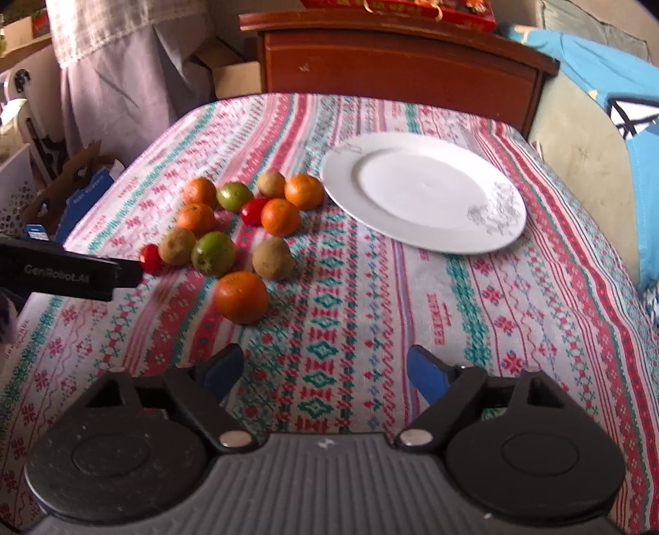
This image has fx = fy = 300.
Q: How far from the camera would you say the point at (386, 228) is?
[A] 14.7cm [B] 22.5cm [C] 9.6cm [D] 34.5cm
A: B
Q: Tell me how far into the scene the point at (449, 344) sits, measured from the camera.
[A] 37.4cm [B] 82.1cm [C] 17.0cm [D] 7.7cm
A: C
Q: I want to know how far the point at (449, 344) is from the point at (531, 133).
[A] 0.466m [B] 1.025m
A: A
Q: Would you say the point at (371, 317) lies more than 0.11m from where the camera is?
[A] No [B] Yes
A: B
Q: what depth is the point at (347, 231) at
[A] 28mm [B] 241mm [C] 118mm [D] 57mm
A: B
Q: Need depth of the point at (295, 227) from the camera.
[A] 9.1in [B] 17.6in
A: A
